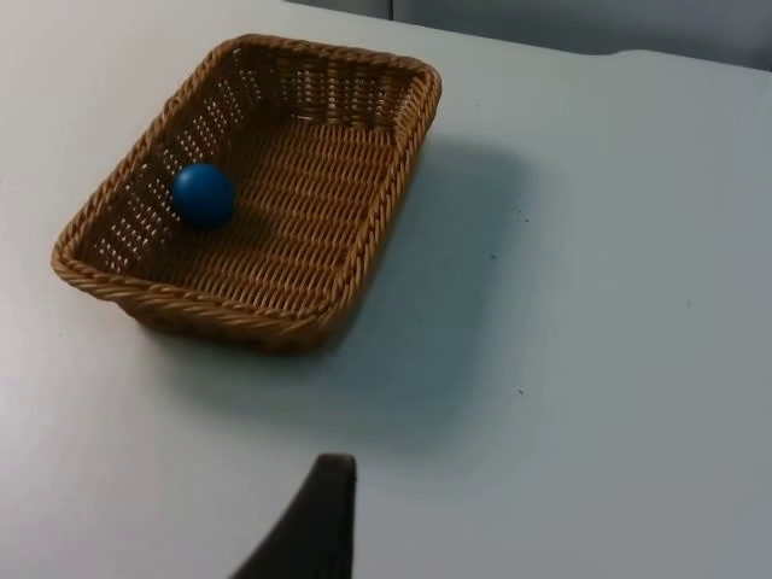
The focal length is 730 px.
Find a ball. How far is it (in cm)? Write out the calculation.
Position in the image: (204, 194)
Opposite edges: (203, 163), (203, 227)
Apparent size = 227 - 163 = 64 px
True size ≈ 4.4 cm
Distance = focal length · true size / apparent size = 730 · 4.4 / 64 = 50.2 cm
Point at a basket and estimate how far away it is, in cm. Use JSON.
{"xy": [194, 302], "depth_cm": 41.7}
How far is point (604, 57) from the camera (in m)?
0.735
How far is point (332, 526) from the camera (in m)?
0.091
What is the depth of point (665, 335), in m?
0.498
